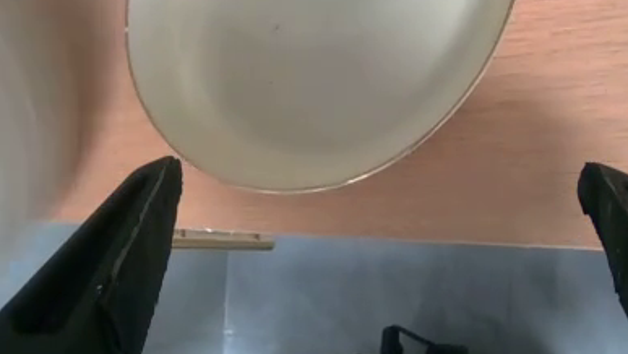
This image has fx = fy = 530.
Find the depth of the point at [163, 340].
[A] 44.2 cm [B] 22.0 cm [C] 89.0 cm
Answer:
[C] 89.0 cm
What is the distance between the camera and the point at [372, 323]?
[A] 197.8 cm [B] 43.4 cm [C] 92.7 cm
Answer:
[C] 92.7 cm
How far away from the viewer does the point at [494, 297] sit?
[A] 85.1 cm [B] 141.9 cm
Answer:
[A] 85.1 cm
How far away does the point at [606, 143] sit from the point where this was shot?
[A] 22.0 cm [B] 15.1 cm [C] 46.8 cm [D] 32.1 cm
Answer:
[B] 15.1 cm
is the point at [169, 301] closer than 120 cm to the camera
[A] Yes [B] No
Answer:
[A] Yes
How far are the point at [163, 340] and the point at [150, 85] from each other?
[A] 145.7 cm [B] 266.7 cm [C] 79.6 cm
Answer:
[C] 79.6 cm
